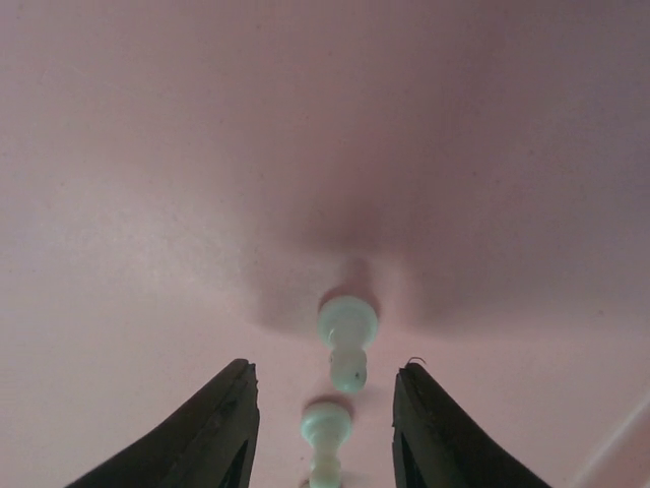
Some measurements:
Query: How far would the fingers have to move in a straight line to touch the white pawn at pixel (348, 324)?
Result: 15 mm
